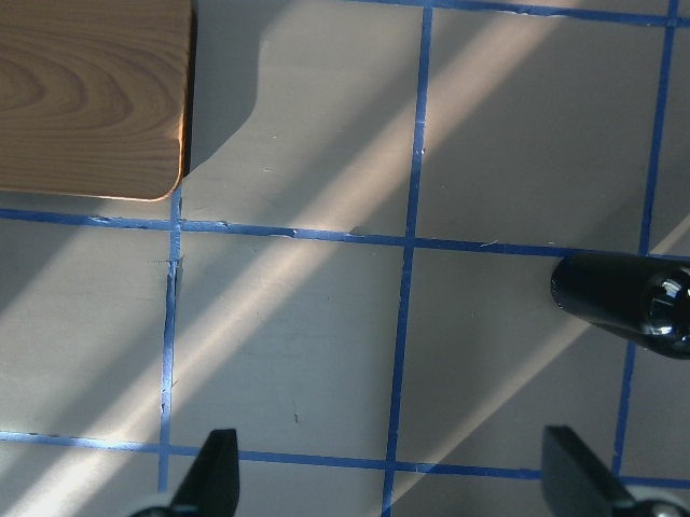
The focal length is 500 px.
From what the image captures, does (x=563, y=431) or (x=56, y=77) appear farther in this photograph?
(x=56, y=77)

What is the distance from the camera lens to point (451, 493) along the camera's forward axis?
531mm

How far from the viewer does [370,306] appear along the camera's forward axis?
0.52 m

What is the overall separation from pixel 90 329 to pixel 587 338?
0.52 m

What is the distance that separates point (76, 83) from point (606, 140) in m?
0.54

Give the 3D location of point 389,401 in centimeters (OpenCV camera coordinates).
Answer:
(4.2, 15.1, 52.4)

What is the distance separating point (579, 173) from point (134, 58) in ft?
1.51

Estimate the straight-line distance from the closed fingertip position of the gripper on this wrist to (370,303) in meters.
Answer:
0.36

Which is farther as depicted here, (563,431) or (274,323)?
(274,323)

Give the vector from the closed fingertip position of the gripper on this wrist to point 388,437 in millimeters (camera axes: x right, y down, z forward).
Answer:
(29, 132, 367)

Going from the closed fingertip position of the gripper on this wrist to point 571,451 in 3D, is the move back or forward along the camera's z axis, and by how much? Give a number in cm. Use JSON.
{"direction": "back", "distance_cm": 3.2}

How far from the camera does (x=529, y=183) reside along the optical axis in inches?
19.94

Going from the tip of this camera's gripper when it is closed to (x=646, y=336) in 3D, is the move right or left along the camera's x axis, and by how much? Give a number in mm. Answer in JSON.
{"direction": "right", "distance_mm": 201}

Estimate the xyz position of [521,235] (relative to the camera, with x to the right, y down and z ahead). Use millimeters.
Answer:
(175, -23, 510)

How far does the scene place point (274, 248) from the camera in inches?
20.16

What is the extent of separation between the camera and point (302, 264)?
0.51 m

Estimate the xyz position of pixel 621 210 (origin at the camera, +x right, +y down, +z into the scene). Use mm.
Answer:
(277, -48, 508)

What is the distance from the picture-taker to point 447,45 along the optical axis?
0.50 metres

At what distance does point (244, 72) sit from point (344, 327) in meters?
0.28

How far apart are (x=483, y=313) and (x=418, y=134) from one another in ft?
0.64

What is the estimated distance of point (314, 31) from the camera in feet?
1.63

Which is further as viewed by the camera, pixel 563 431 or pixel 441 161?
pixel 441 161

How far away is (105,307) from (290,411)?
8.72 inches

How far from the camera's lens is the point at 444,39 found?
49.6 centimetres

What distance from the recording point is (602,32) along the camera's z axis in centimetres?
49.5
